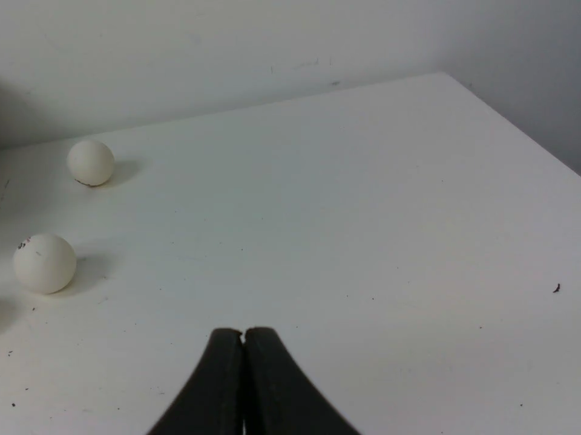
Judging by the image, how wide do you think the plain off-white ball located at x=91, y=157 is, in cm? 3.9cm.
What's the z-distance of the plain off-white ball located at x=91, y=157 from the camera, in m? 0.463m.
